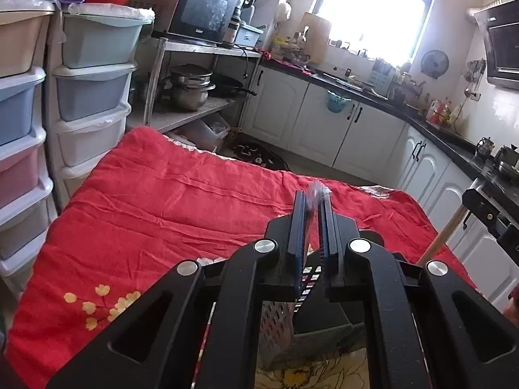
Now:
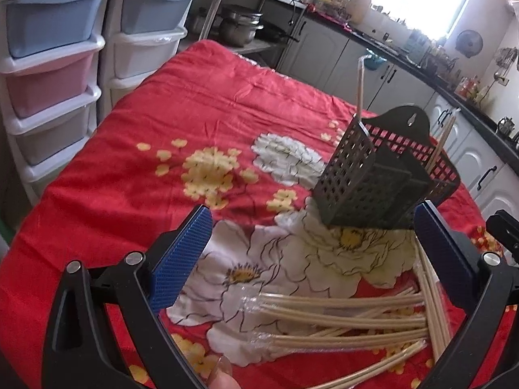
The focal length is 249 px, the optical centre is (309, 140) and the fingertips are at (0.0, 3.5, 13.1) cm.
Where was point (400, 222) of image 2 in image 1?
[357, 343]
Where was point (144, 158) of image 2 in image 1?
[73, 311]
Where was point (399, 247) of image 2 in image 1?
[357, 370]
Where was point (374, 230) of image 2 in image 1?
[325, 362]
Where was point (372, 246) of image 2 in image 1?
[322, 380]
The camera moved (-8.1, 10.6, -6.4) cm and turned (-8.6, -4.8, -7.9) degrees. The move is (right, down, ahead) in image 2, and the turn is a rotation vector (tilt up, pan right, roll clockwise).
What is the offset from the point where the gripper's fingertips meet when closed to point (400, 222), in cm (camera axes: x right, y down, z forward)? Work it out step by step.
Same point in image 1: (357, 343)
Lens distortion: too large to triangulate
Depth ≈ 32.4 cm
Right of the camera ≈ 13.0 cm
Down from the camera ≈ 11.6 cm
Offset = (right, down, depth) - fingertips = (13.0, 11.6, 32.4) - (0.0, 3.5, 13.1) = (13.0, 8.1, 19.3) cm
Is that point where the fingertips would close? no
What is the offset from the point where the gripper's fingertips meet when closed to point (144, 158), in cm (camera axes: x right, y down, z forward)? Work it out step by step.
Same point in image 1: (73, 311)
Lens distortion: too large to triangulate
Depth ≈ 22.7 cm
Right of the camera ≈ -17.8 cm
Down from the camera ≈ 1.9 cm
Offset = (right, down, depth) - fingertips = (-17.8, 1.9, 22.7) - (0.0, 3.5, 13.1) = (-17.8, -1.6, 9.6) cm
Is that point where the fingertips would close? no
